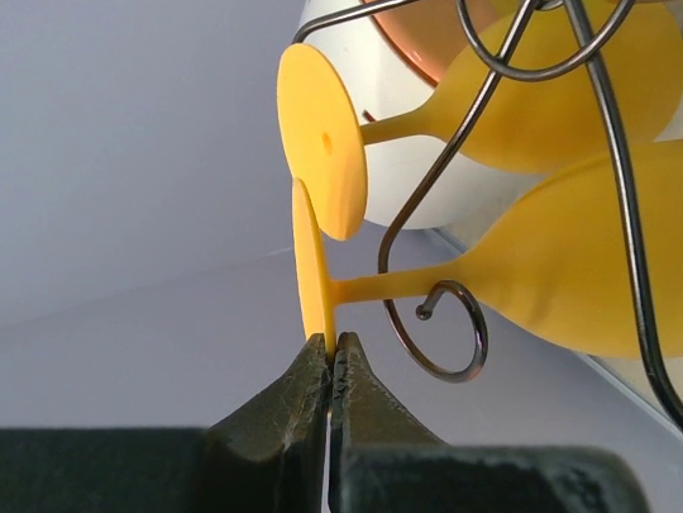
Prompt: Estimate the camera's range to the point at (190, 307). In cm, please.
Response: 63.0 cm

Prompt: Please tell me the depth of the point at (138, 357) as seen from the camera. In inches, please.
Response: 22.0 in

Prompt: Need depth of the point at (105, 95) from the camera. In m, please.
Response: 0.512 m

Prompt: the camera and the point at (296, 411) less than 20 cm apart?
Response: yes

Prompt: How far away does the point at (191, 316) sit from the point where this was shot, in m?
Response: 0.617 m

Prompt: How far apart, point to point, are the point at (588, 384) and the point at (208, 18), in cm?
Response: 57.6 cm

